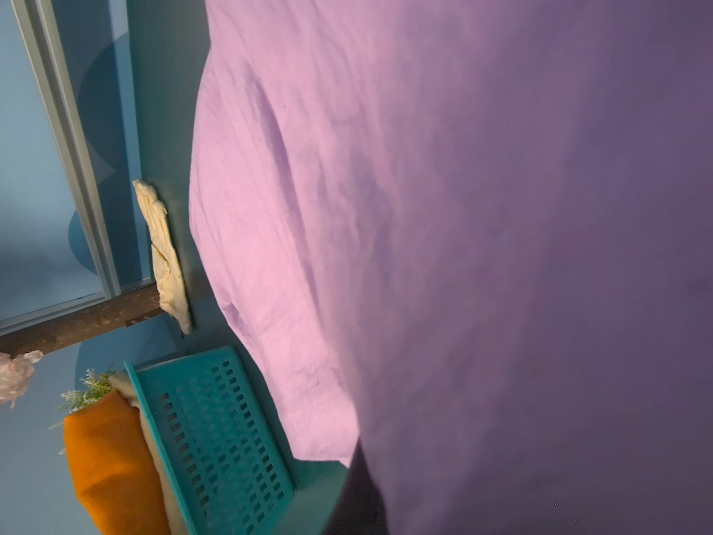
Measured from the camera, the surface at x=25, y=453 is 68.6 cm away.
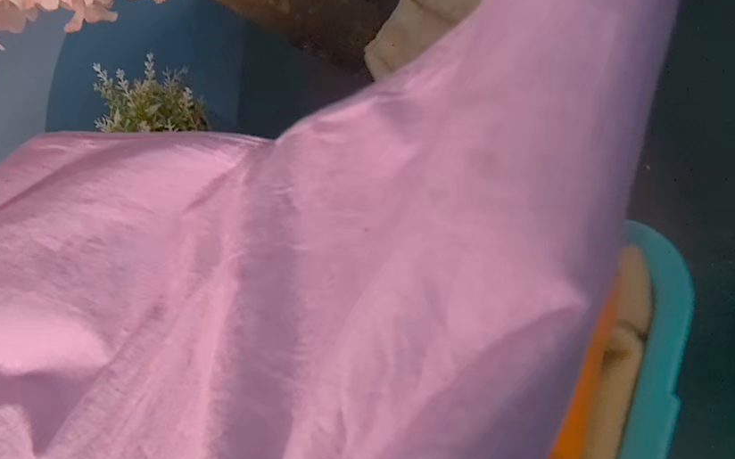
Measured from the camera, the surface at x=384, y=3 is 57.5 cm away.
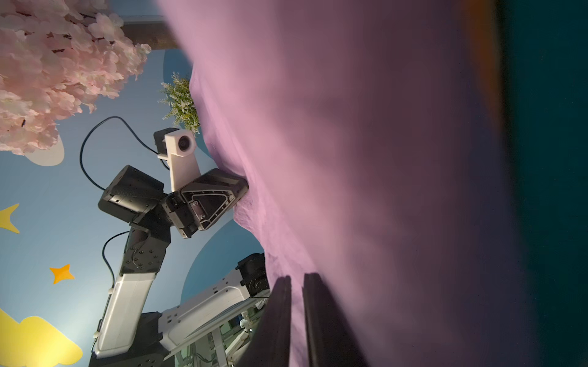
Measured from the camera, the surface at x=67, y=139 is 61.9 cm away.
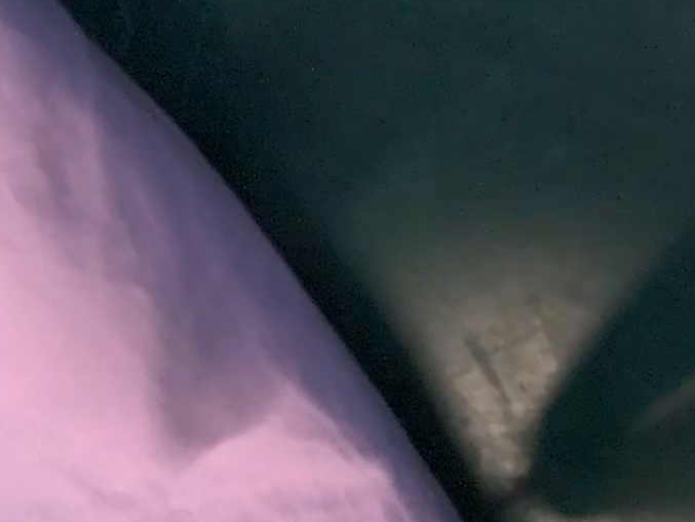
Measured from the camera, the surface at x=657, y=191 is 8.3 cm away.
